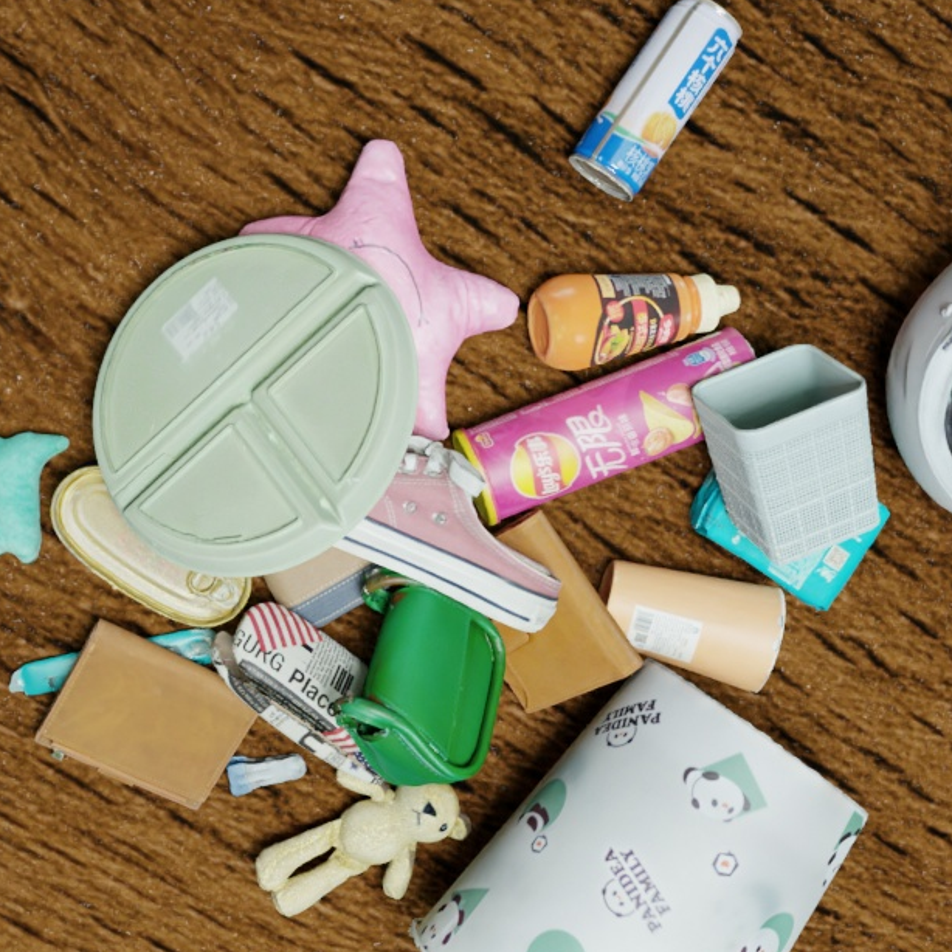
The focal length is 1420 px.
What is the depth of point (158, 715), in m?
0.985
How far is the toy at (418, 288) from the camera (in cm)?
95.7
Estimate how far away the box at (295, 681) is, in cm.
98.3
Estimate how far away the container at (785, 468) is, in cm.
94.1
